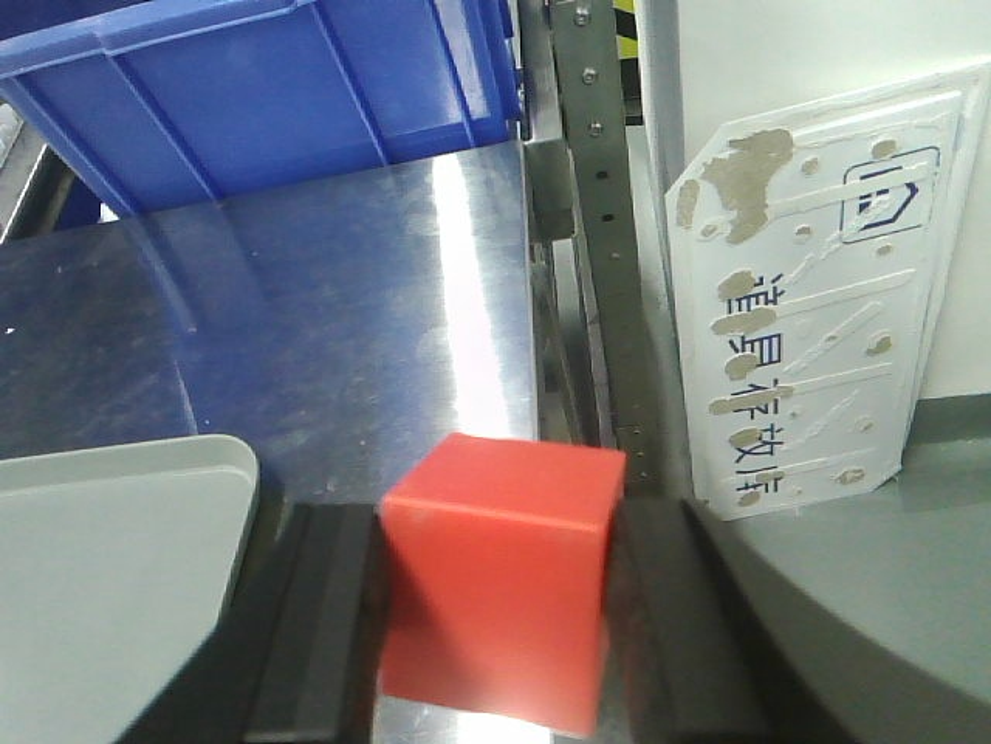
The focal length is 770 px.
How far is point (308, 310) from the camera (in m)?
0.452
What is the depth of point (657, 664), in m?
0.085
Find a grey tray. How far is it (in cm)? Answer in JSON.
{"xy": [109, 543], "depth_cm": 36.5}
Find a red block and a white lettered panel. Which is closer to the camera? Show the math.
Red block: pixel (504, 575), depth ≈ 11.2 cm
White lettered panel: pixel (821, 296), depth ≈ 88.0 cm
Depths: 11.2 < 88.0
Answer: red block
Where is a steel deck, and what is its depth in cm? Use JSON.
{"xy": [312, 296], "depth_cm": 46.0}
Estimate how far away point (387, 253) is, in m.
0.473
